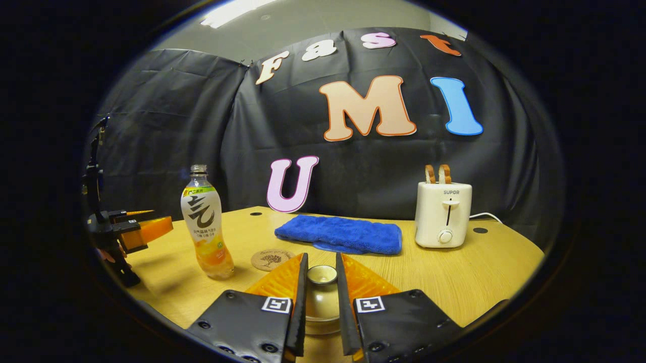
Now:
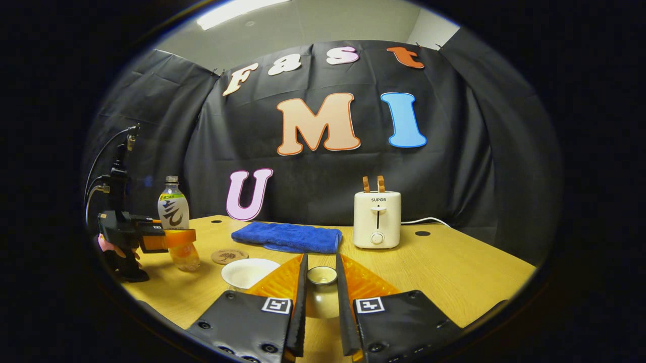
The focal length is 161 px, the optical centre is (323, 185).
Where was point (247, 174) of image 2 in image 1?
[289, 162]
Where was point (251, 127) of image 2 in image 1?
[292, 113]
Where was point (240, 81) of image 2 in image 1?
[273, 69]
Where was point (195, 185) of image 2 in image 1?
[232, 175]
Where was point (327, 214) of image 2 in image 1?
[379, 206]
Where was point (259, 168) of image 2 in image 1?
[303, 155]
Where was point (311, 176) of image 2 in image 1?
[363, 164]
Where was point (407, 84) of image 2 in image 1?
[453, 69]
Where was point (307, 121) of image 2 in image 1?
[355, 104]
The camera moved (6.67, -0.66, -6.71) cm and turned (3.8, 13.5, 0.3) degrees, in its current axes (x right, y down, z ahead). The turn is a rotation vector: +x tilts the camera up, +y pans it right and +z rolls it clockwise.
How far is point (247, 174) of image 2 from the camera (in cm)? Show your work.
Match in image 1: (289, 162)
Lens distortion: too large to triangulate
Depth by eye: about 86.6 cm
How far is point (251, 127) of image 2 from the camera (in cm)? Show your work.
Match in image 1: (292, 113)
Lens distortion: too large to triangulate
Depth by eye: about 83.0 cm
